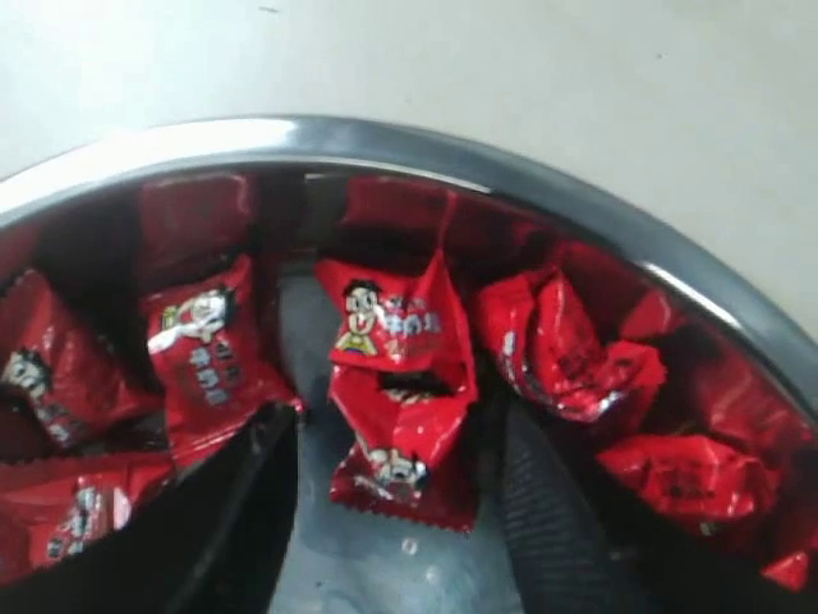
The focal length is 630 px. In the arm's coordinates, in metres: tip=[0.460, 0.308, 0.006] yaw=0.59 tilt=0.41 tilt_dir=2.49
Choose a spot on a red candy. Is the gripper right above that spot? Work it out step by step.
Red candy: at (407, 441)
Spot straight below the gripper: (405, 447)
Error right in the picture ~ 0.000 m
Error up in the picture ~ 0.002 m
Picture right, in the arm's axes = (cos(yaw), sin(yaw)) = (cos(0.59), sin(0.59)) = (0.831, 0.556)
Picture up, in the arm's axes = (-sin(yaw), cos(yaw)) = (-0.556, 0.831)
Move = error right * picture right + error up * picture up = 0.000 * (0.831, 0.556) + 0.002 * (-0.556, 0.831) = (-0.001, 0.002) m
Goal = tip + move = (0.460, 0.308) + (-0.001, 0.002) = (0.459, 0.310) m
Distance to move = sqrt((-0.001)**2 + 0.002**2) = 0.002 m
Lined up (within 0.02 m)? 0.002 < 0.02, so yes
